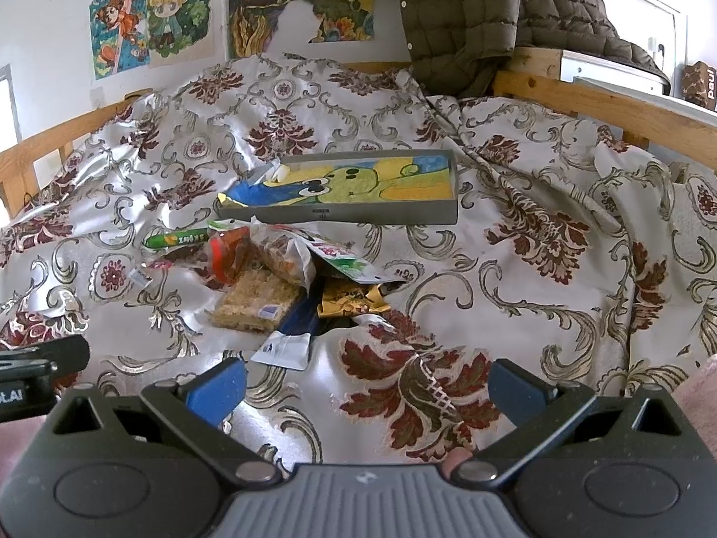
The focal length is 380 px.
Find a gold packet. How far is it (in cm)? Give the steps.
Location: (353, 298)
Edge pixels: (321, 298), (381, 294)
Apparent size = √((381 - 321)² + (298 - 294)²) = 60 px
True size ≈ 5.7 cm
Distance = focal length · true size / apparent size = 380 · 5.7 / 60 = 36.1 cm
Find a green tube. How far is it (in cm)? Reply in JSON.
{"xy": [177, 238], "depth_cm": 47.0}
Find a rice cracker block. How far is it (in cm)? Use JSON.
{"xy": [258, 301], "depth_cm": 36.0}
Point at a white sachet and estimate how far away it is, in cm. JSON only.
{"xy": [284, 349], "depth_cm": 29.1}
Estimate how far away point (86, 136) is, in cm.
77.6
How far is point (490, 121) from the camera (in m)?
0.72
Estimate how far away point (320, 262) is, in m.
0.37
